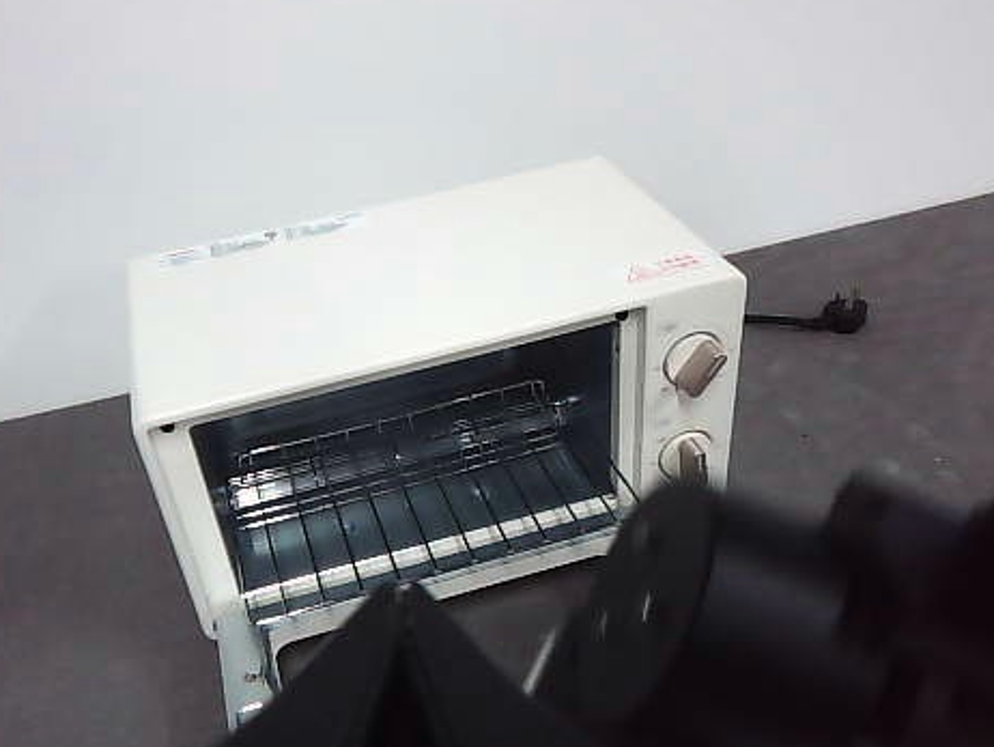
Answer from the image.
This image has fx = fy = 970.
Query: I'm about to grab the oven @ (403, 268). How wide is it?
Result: Approximately 36.0 cm.
